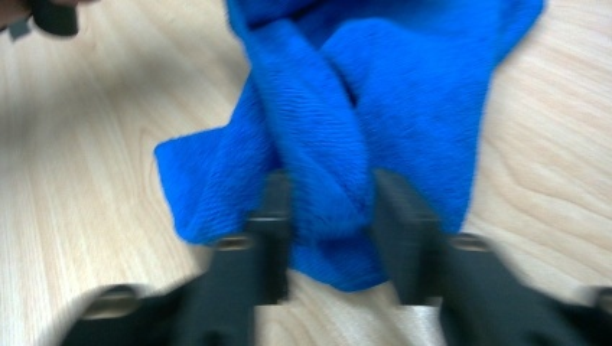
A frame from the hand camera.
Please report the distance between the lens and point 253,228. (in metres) 0.071 metres
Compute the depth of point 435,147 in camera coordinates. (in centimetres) 11.5 centimetres
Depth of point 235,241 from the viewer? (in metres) 0.068 metres
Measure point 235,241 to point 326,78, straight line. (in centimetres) 10.5 centimetres
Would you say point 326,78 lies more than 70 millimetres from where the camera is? Yes
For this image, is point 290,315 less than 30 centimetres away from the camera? Yes
